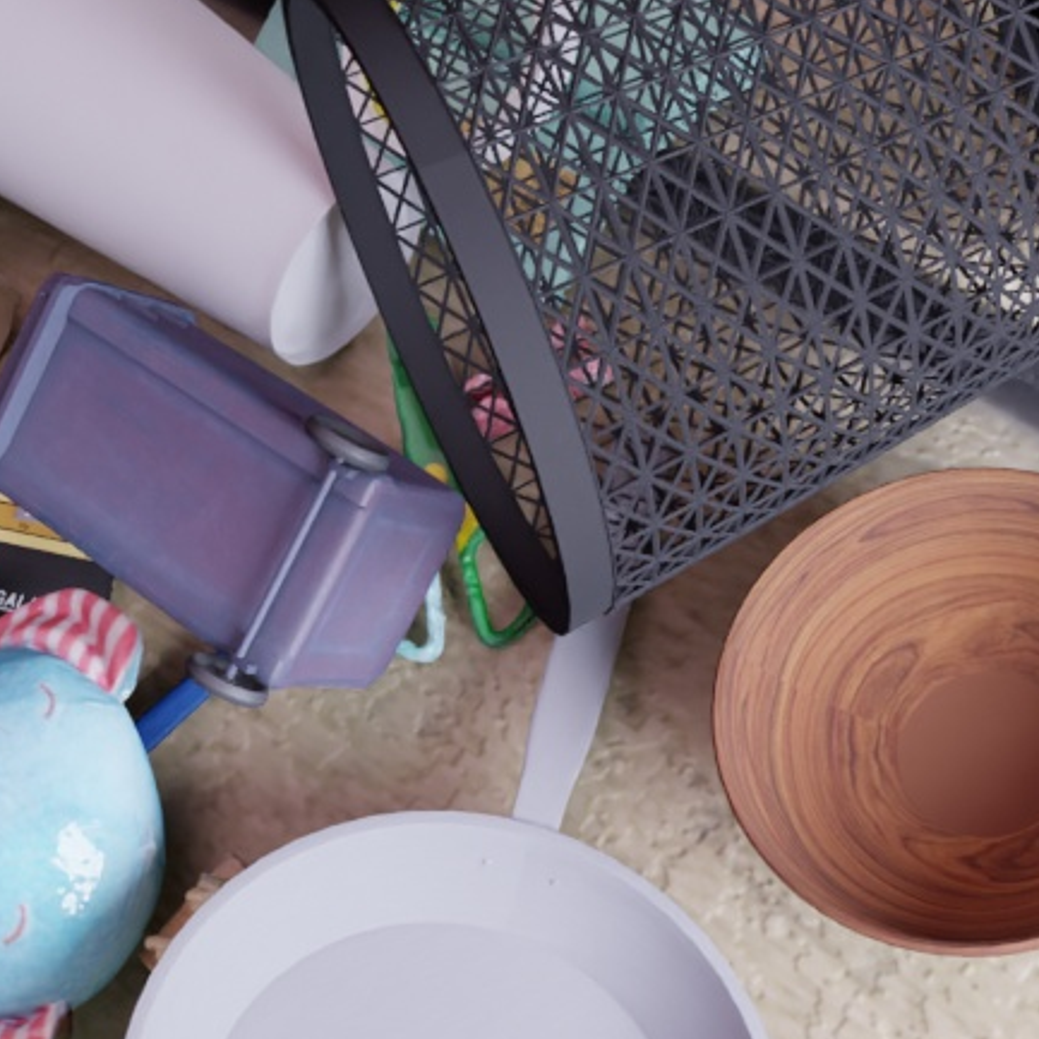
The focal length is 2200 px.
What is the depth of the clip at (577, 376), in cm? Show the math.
Edge pixels: (471, 409), (596, 345)
True size ≈ 5.1 cm
Apparent size = √((596 - 471)² + (409 - 345)²) = 140 px
Distance from the camera = focal length × true size / apparent size = 2200 × 5.1 / 140 = 80.1 cm
